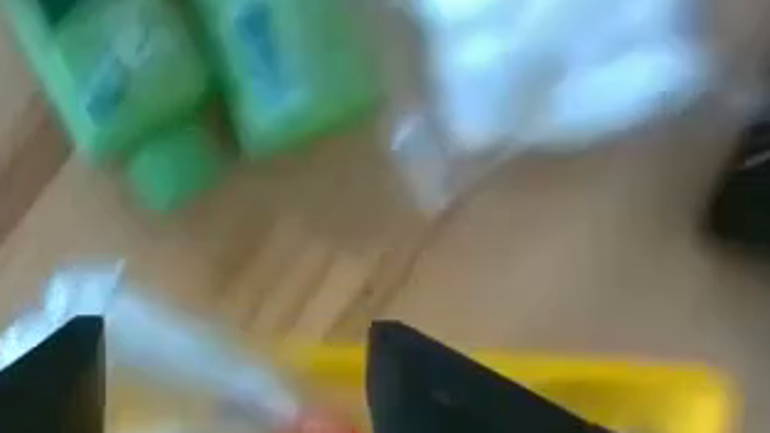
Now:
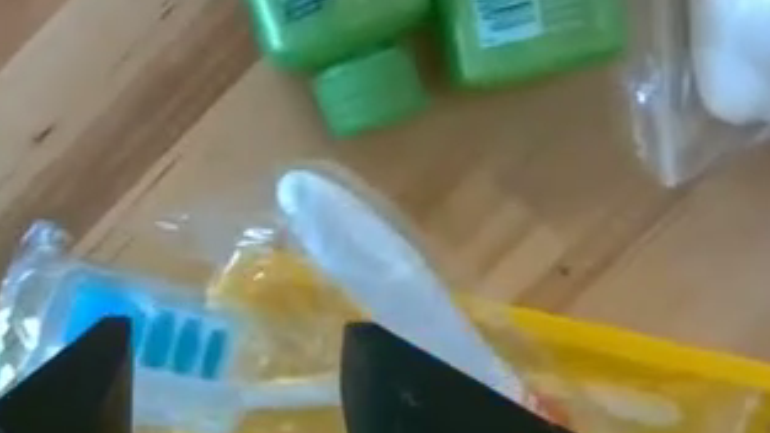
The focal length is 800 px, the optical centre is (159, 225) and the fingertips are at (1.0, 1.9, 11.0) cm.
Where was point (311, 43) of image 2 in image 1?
[115, 134]
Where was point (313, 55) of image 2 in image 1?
[119, 144]
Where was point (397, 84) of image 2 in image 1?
[198, 158]
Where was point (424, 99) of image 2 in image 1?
[223, 167]
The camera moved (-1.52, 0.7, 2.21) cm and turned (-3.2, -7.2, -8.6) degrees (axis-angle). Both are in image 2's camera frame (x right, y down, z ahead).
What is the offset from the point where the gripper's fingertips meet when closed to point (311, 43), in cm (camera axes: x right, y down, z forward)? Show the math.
In image 1: (115, 134)
Lens distortion: small
Without the rotation = (115, 134) rotated by (3.2, 7.2, 8.6) degrees = (233, 90)
Parallax in x = 233 - 311 = -78 px
Pixels from centre = 233 - 159 = 74 px
Depth = (focal length * move right - pixels from centre * move ahead) / parallax = (800 * (-1.52) - 74 * 2.21) / (-78) = (-1216 - 163.54) / (-78) = -1379.54 / (-78) = 17.7 cm
Right of the camera = (x - centre x) * depth / focal length = (311 - 159) * 17.7 / 800 = 3.4 cm
Down from the camera = (y - centre y) * depth / focal length = (43 - 225) * 17.7 / 800 = -4.0 cm
Offset = (right, down, depth) - fingertips = (3.4, -4.0, 17.7) - (1.0, 1.9, 11.0) = (2.4, -5.9, 6.7) cm
Between the fingers? no
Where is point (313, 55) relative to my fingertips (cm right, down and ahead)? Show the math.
In image 1: (119, 144)
Lens distortion: small
Without the rotation = (119, 144) rotated by (3.2, 7.2, 8.6) degrees = (235, 101)
Parallax in x = 235 - 313 = -78 px
Pixels from centre = 235 - 159 = 76 px
Depth = (focal length * move right - pixels from centre * move ahead) / parallax = (800 * (-1.52) - 76 * 2.21) / (-78) = (-1216 - 167.96) / (-78) = -1383.96 / (-78) = 17.7 cm
Right of the camera = (x - centre x) * depth / focal length = (313 - 159) * 17.7 / 800 = 3.4 cm
Down from the camera = (y - centre y) * depth / focal length = (55 - 225) * 17.7 / 800 = -3.8 cm
Offset = (right, down, depth) - fingertips = (3.4, -3.8, 17.7) - (1.0, 1.9, 11.0) = (2.4, -5.7, 6.7) cm
Between the fingers? no
